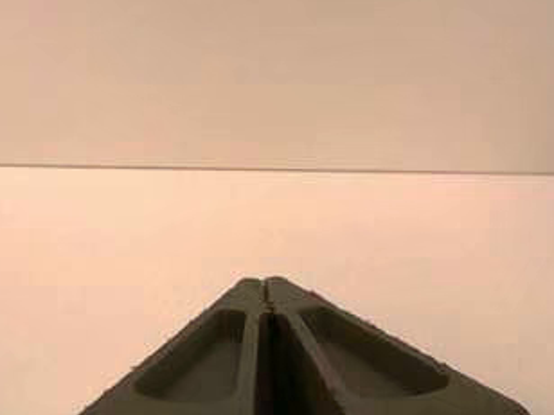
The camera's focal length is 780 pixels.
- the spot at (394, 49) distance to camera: 0.724 meters
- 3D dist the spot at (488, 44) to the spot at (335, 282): 0.271 meters
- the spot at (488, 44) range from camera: 0.743 meters
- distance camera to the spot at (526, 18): 0.735 meters
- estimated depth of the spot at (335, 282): 0.682 meters
